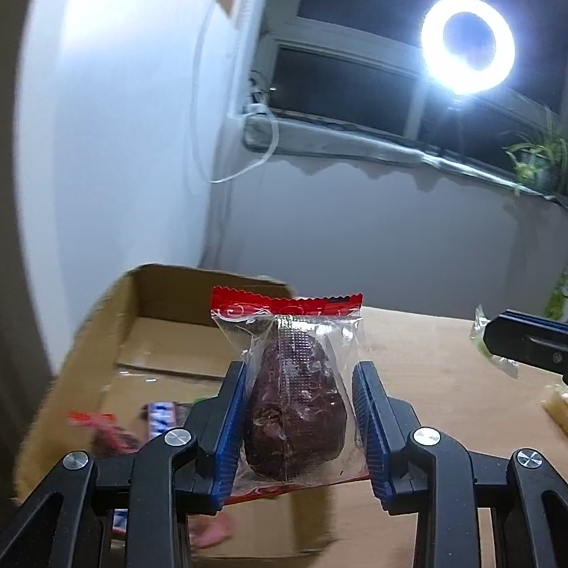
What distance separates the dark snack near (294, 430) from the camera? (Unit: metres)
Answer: 0.088 m.
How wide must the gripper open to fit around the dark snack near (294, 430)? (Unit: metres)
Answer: 0.028 m.
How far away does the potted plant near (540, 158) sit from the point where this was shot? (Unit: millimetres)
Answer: 736 mm.
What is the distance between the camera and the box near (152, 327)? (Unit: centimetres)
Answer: 32.3 cm.
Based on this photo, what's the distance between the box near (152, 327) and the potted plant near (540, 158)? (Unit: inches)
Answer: 37.9 in.
